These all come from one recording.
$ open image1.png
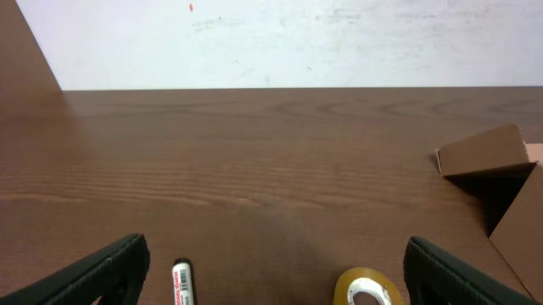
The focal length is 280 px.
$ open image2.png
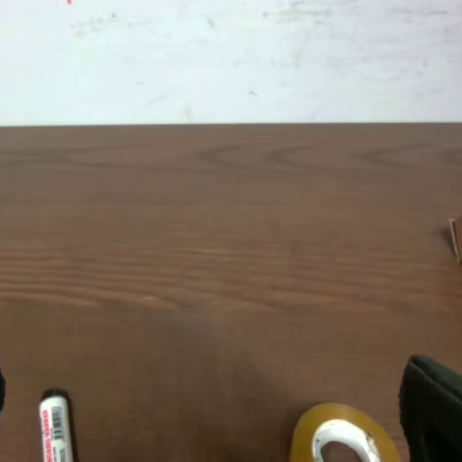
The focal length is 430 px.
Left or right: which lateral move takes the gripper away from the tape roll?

Left.

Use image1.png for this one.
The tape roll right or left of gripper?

Right.

